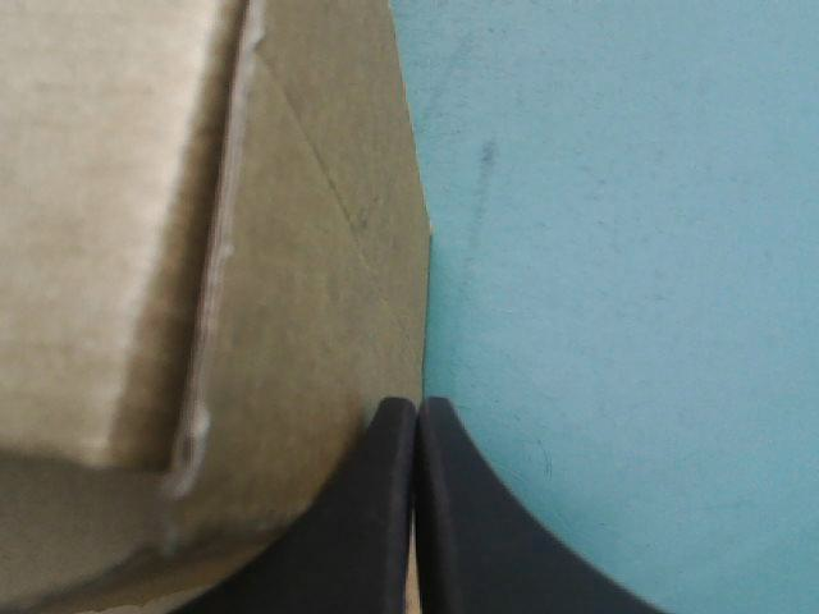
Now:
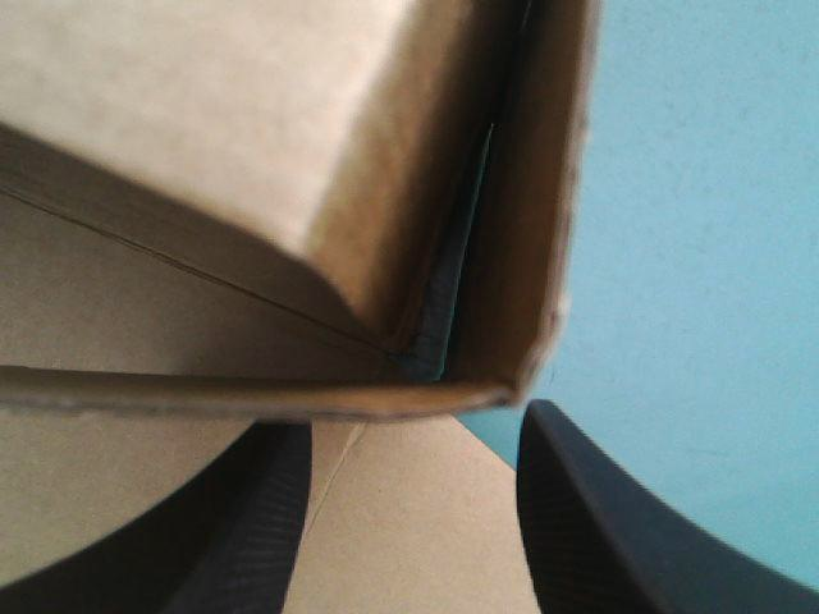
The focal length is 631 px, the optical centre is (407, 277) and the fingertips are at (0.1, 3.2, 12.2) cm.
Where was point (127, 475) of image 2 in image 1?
out of view
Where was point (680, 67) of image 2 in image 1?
[585, 130]
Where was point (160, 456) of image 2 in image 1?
out of view
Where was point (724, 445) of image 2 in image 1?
[747, 494]
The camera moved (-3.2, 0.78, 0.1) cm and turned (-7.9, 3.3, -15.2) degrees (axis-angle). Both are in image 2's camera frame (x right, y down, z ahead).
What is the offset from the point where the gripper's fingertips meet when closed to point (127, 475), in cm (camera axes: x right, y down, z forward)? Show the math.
In image 1: out of view, so can't triangulate
Depth by eye: about 22.4 cm
Right of the camera = (x - centre x) * depth / focal length = (127 - 407) * 22.4 / 631 = -9.9 cm
Down from the camera = (y - centre y) * depth / focal length = (475 - 277) * 22.4 / 631 = 7.0 cm
Offset = (right, down, depth) - fingertips = (-9.9, 7.0, 22.4) - (0.1, 3.2, 12.2) = (-10.0, 3.8, 10.2) cm
Between the fingers? no
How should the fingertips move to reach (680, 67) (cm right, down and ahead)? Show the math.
In image 1: (585, 130)
Lens distortion: small
With the camera's turn undone = (585, 130) rotated by (7.9, -3.3, 15.2) degrees = (597, 88)
Parallax in x = 597 - 680 = -83 px
Pixels from centre = 597 - 407 = 190 px
Depth = (focal length * move right - pixels from centre * move ahead) / parallax = (631 * (-3.2) - 190 * 0.1) / (-83) = (-2019.2 - 19) / (-83) = -2038.2 / (-83) = 24.6 cm
Right of the camera: about 10.5 cm
Down from the camera: about -8.1 cm
Offset = (right, down, depth) - fingertips = (10.5, -8.1, 24.6) - (0.1, 3.2, 12.2) = (10.4, -11.3, 12.4) cm
Between the fingers? no
